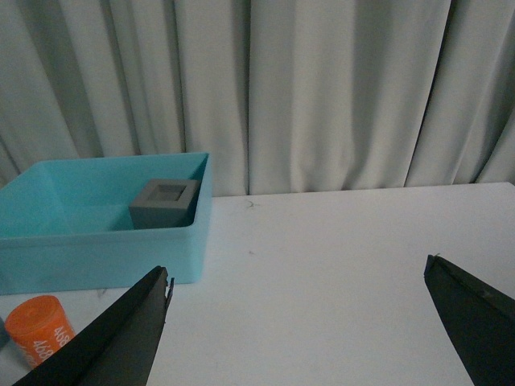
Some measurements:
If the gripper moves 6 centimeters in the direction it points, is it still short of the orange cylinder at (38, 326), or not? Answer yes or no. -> yes
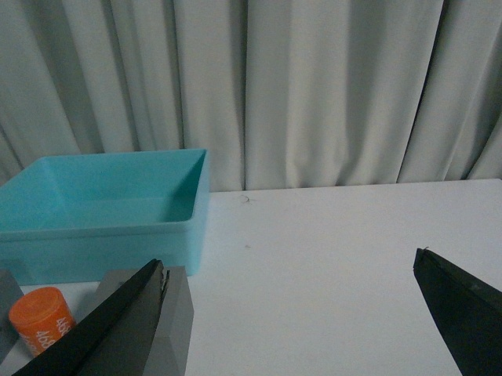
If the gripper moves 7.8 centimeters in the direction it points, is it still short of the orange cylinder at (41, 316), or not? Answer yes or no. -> yes
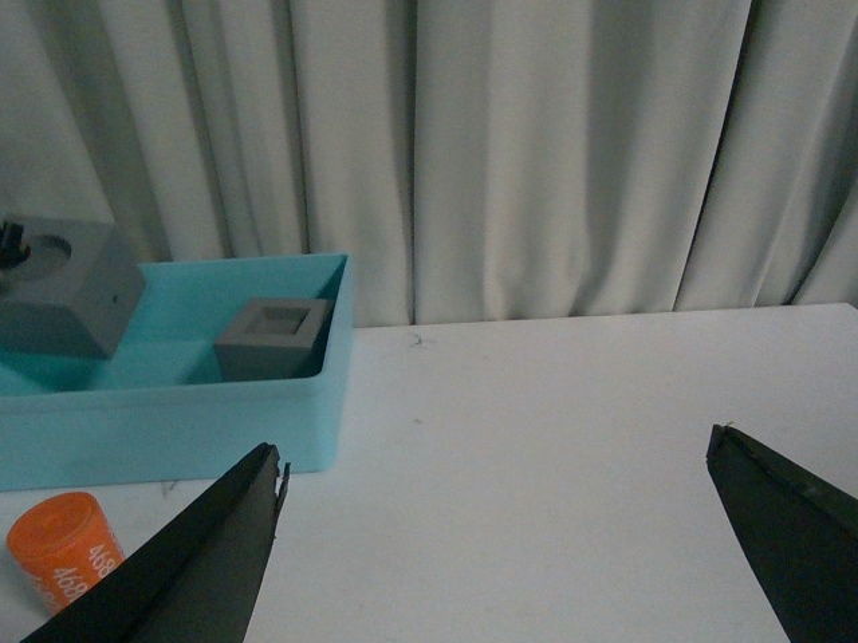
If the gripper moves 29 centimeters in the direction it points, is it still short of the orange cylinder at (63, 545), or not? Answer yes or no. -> no
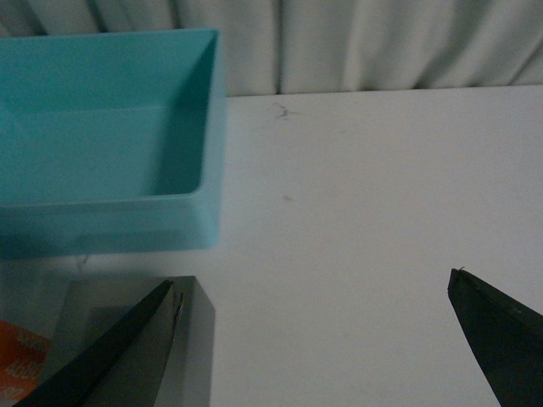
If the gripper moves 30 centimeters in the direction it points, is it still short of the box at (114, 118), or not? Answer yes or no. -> yes
